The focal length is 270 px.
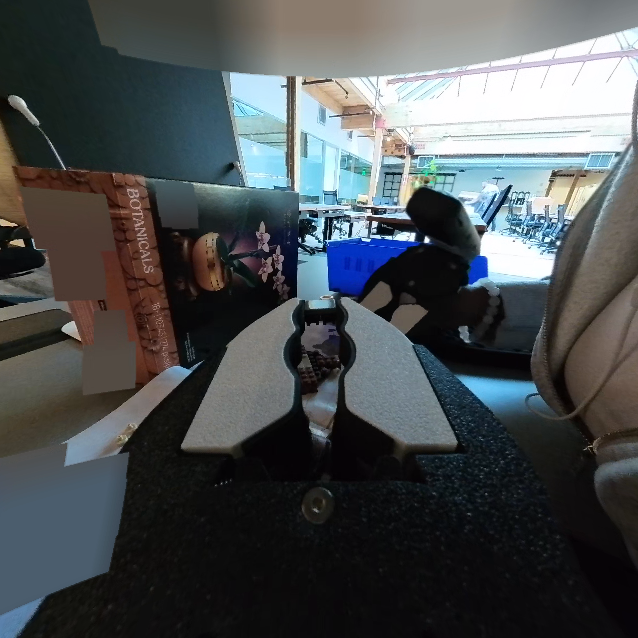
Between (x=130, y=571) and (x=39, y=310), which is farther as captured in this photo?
(x=39, y=310)

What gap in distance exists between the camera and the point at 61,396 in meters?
0.248

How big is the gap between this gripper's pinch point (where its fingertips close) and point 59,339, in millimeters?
389

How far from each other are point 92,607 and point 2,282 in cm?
319.9

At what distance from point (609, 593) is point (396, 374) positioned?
174 mm

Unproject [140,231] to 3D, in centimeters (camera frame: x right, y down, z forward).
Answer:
(-14.6, -7.2, 21.9)

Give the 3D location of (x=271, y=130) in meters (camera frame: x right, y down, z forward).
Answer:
(-0.829, -3.300, 4.684)

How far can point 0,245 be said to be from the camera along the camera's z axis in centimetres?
143.1

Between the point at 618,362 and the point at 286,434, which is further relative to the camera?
the point at 618,362

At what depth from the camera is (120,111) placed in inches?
11.76

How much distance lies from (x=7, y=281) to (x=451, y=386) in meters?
3.252

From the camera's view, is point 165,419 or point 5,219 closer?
point 165,419

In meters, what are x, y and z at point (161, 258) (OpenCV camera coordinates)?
(-0.141, -0.054, 0.240)

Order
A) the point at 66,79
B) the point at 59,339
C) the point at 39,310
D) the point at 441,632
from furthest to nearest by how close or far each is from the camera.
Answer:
the point at 39,310
the point at 59,339
the point at 66,79
the point at 441,632

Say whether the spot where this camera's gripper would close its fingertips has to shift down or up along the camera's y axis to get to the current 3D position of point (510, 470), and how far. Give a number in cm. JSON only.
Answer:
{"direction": "down", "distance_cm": 4.2}

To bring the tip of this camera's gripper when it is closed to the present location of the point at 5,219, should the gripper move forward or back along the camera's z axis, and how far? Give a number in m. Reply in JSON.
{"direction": "forward", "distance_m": 0.085}

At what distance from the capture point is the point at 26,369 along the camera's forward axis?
0.282 m

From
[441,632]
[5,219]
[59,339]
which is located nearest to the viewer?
[441,632]

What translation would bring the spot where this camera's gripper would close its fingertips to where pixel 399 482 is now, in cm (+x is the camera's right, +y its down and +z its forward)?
(1.6, 4.2, -9.0)

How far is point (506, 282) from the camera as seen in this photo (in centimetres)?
31.7

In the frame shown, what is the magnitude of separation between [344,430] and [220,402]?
0.036 m

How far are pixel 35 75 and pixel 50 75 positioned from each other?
1.2 centimetres

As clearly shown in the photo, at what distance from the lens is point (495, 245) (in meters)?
4.688

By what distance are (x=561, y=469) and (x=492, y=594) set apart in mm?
241

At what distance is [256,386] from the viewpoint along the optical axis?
0.079 m

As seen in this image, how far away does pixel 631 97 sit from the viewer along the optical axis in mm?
4111

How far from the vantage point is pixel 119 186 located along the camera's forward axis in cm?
19.9
